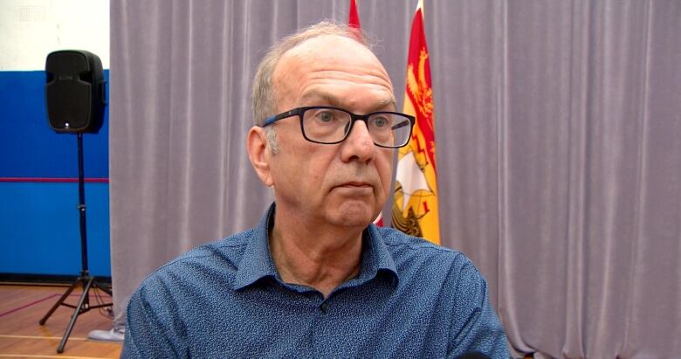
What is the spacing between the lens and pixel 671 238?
296cm

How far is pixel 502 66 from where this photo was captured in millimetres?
3133

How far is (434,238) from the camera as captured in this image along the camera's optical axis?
2812mm

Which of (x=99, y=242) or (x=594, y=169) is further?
(x=99, y=242)

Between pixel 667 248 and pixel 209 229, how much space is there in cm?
255

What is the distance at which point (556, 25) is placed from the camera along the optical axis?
10.0ft

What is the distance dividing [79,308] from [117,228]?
54 cm

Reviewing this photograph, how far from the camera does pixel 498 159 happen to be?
3152mm

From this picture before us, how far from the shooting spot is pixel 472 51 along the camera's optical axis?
3.17m

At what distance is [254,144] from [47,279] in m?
4.28

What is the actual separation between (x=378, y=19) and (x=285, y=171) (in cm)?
236

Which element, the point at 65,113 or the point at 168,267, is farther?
the point at 65,113

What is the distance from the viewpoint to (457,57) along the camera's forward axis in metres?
3.19

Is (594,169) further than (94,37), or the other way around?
(94,37)

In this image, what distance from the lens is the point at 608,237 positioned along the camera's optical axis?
9.82 feet

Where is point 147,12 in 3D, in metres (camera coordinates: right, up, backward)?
(-1.19, 1.03, -3.57)

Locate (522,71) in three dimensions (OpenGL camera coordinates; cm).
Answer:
(98, 58, -313)

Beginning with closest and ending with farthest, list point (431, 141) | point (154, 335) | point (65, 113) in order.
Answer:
point (154, 335), point (431, 141), point (65, 113)

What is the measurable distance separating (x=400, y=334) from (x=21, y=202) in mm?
4627

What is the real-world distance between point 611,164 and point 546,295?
769 mm

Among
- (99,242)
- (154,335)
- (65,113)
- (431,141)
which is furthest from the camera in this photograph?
(99,242)

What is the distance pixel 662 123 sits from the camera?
2.97m

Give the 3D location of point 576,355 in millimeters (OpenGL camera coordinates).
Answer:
(1247, -926, -3059)
